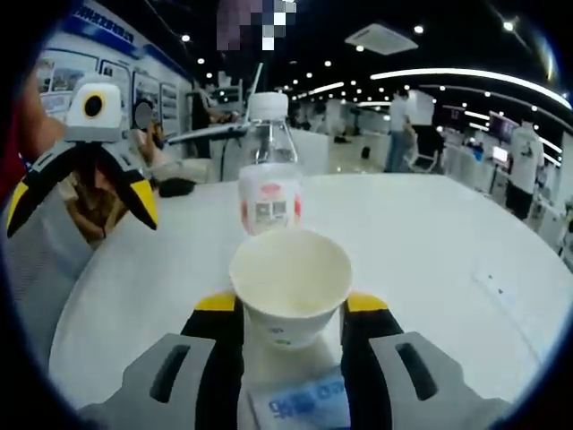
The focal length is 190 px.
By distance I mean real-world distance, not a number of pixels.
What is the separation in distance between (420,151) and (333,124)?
3400 mm

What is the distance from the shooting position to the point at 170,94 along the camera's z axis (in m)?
2.65

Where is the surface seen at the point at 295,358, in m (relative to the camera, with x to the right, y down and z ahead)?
(0.004, 0.113, 0.114)

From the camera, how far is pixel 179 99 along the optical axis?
124.06 inches

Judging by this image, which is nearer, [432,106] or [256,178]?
[256,178]

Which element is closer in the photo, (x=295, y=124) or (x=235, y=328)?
(x=235, y=328)

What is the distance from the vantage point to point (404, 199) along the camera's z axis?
1.309 feet

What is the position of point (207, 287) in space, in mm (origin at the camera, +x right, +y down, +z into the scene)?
(-88, 80, 176)

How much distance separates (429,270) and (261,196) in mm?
225

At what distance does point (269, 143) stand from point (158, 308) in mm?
191

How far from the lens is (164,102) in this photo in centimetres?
246.6

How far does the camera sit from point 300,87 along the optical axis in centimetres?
455.3

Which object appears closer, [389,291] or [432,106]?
[389,291]

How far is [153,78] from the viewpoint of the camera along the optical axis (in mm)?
1853

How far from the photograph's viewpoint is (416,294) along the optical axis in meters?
0.16

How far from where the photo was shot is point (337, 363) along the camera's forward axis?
10.8 centimetres

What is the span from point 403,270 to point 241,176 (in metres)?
0.21
